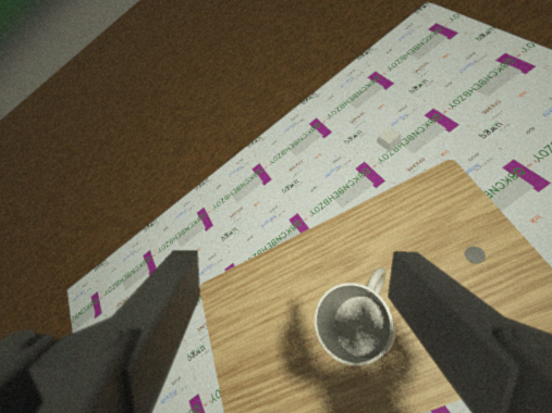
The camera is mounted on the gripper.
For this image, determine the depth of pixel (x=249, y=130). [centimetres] 197.3 cm
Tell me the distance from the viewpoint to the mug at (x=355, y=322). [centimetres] 44.1 cm
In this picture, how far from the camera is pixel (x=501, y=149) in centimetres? 46.6 cm
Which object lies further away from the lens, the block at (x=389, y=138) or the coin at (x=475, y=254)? the block
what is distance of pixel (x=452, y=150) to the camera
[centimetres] 49.4 cm
